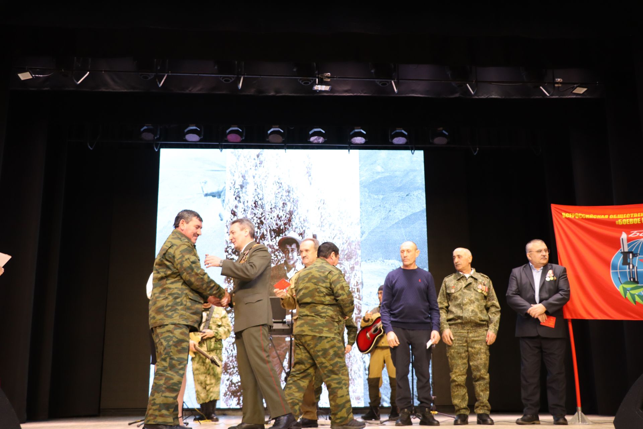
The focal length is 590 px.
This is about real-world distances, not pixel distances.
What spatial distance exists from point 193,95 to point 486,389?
490 centimetres

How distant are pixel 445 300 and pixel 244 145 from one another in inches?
154

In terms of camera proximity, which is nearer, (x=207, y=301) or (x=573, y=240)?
(x=207, y=301)

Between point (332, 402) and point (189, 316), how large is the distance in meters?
1.34

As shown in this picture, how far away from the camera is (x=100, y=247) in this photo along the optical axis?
821 cm

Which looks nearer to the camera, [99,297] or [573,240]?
[573,240]

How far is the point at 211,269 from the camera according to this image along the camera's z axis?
8359 millimetres

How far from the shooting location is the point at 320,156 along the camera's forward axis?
8.64 meters

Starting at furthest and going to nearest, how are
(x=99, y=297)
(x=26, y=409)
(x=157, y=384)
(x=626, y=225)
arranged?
(x=99, y=297) > (x=26, y=409) > (x=626, y=225) > (x=157, y=384)

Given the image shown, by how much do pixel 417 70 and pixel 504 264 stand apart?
3214mm

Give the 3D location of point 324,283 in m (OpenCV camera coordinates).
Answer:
(0.02, 0.55, 4.72)

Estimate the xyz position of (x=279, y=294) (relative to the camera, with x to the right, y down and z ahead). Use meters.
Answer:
(-0.39, 0.74, 5.48)

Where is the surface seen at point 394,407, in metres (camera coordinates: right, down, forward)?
(0.80, 2.12, 6.48)

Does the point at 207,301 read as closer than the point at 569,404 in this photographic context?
Yes

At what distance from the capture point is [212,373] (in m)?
6.54

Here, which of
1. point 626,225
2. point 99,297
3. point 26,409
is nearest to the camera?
point 626,225

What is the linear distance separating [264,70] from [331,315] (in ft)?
10.9

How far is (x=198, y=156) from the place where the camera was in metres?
8.55

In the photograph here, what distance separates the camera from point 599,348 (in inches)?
265

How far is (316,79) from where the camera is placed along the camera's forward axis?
265 inches

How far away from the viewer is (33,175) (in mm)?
6941

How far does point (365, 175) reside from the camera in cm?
863

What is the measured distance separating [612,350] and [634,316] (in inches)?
56.0
